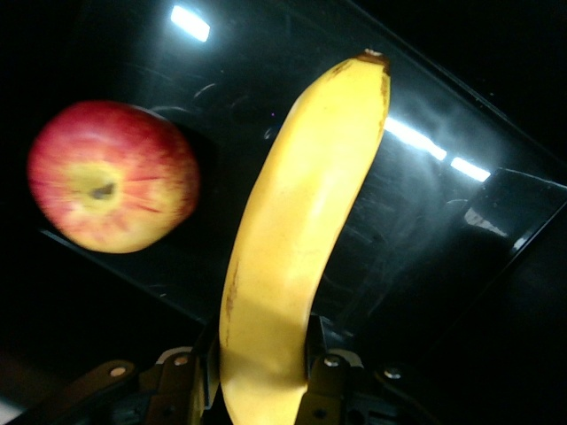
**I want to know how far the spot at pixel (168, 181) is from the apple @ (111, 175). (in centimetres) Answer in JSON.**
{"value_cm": 2.4}

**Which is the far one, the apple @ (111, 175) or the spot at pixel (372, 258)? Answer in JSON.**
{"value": "spot at pixel (372, 258)"}

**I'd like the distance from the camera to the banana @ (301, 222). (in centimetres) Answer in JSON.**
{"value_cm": 12.1}

